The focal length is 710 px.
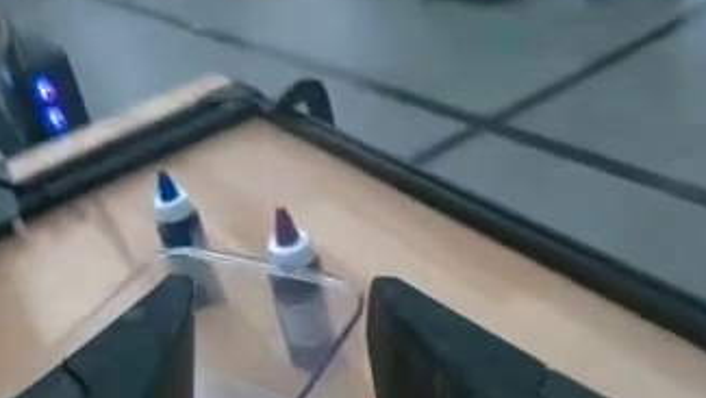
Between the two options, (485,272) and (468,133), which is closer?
(485,272)

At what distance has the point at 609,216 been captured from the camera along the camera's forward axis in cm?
196.8

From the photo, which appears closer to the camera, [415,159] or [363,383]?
[363,383]

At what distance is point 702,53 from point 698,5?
459 millimetres

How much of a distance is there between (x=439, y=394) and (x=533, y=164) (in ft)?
7.253

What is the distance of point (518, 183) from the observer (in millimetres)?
2155

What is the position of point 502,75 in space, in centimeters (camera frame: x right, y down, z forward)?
(54.3, -46.5, 277.5)

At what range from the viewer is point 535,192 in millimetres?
2111

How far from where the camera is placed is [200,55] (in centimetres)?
366.3

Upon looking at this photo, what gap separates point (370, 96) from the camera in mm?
2846

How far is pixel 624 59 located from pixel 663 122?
0.474 metres

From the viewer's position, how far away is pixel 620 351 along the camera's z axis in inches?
18.01

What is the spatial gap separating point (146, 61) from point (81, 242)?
327.5 cm

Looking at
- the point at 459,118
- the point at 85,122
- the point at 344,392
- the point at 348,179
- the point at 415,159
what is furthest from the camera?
the point at 85,122

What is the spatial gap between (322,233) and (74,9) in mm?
4850

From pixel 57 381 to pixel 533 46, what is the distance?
3.015 metres

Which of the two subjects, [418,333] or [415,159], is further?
[415,159]

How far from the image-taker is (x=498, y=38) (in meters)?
3.087

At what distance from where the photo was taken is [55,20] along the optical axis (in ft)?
15.518

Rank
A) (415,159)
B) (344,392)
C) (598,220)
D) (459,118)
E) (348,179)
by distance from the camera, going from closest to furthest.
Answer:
1. (344,392)
2. (348,179)
3. (598,220)
4. (415,159)
5. (459,118)

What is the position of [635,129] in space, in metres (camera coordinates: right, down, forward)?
(0.830, -0.210, 2.296)

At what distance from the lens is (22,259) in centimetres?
65.7

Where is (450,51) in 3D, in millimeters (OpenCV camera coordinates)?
(392, -622, 3070)
